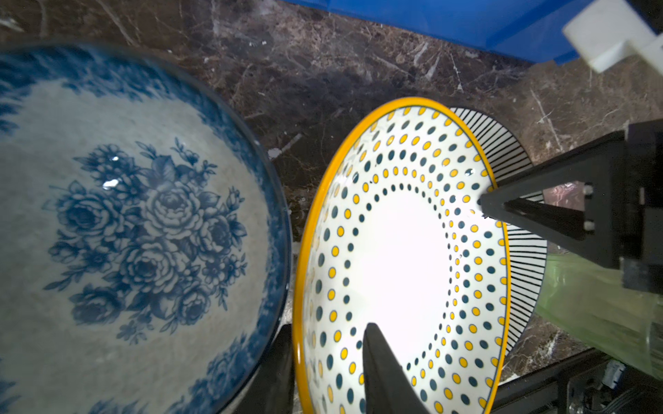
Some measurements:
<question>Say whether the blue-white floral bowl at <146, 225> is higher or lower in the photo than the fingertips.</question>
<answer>higher</answer>
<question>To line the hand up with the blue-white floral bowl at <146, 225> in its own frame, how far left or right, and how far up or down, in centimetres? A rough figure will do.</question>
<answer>left by 9 cm, then up by 3 cm</answer>
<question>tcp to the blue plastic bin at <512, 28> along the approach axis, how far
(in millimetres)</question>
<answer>around 162 mm</answer>
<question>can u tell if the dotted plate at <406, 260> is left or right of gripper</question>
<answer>right</answer>
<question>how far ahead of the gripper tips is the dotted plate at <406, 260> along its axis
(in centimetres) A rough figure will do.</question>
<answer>around 7 cm</answer>
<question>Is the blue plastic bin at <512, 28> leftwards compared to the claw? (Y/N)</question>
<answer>N</answer>
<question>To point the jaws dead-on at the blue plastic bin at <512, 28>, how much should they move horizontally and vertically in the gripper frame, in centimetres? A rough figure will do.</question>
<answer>right by 15 cm, then up by 12 cm</answer>
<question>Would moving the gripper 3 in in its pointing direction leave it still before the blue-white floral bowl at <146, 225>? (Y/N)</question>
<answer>N</answer>
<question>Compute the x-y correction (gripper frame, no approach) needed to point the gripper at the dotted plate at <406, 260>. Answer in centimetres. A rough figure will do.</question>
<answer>right by 6 cm, then down by 2 cm</answer>
